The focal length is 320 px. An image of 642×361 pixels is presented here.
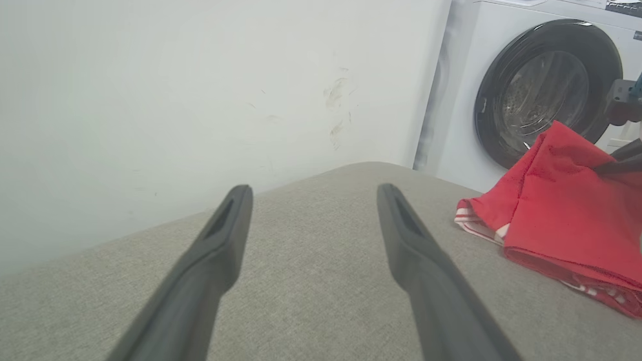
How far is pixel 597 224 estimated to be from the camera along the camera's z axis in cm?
34.0

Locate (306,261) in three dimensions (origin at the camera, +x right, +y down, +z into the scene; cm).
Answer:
(-1.3, 7.7, 30.4)

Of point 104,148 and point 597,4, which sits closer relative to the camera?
point 104,148

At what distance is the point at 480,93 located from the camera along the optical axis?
89.4cm

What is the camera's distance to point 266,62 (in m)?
0.57

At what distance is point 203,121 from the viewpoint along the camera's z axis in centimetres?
51.6

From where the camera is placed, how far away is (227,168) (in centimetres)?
57.9

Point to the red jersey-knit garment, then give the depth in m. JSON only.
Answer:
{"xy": [573, 220], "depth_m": 0.350}

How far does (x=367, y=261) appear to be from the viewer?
0.31 m

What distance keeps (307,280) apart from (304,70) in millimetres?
483

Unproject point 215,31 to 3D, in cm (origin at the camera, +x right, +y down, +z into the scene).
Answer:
(-16.3, -23.1, 48.5)

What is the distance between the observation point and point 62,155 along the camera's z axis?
0.39 m

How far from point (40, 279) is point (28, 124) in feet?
0.66

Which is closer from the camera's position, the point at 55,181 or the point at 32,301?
the point at 32,301

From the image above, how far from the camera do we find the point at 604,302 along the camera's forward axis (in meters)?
0.30

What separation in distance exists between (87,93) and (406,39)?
30.59 inches

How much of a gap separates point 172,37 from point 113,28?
7.5 centimetres

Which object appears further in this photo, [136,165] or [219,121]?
[219,121]
